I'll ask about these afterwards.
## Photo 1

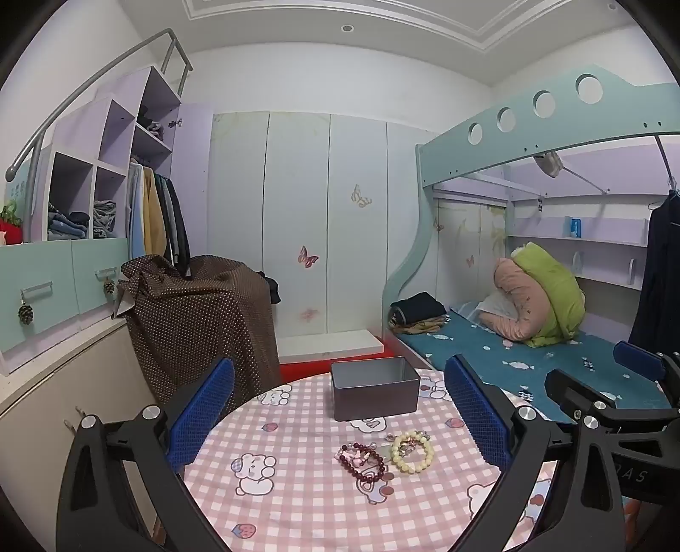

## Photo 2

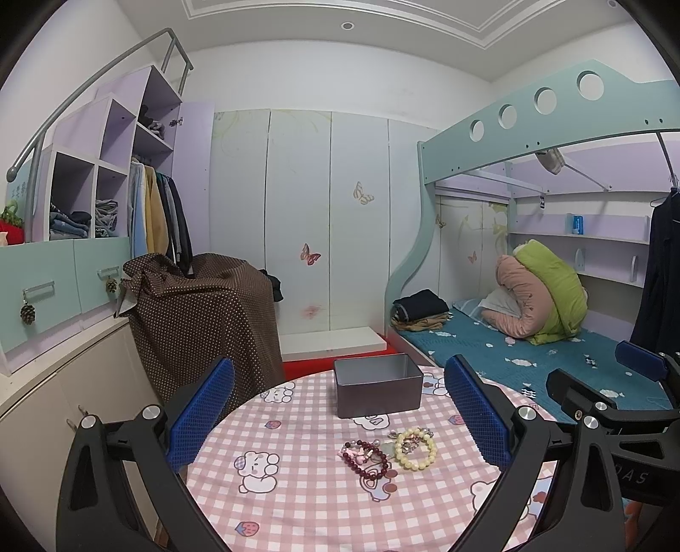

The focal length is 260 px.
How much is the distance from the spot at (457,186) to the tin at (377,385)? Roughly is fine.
approx. 1777 mm
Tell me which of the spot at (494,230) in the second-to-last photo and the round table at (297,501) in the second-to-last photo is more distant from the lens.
the spot at (494,230) in the second-to-last photo
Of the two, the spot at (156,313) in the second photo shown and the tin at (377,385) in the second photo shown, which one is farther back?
the spot at (156,313) in the second photo shown
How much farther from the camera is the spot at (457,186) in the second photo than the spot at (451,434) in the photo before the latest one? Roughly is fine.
1374 mm
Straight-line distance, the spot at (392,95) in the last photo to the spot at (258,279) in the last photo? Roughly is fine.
approx. 1641 mm
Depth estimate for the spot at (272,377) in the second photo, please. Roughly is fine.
approx. 1023 mm
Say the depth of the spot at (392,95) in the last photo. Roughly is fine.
approx. 1569 mm
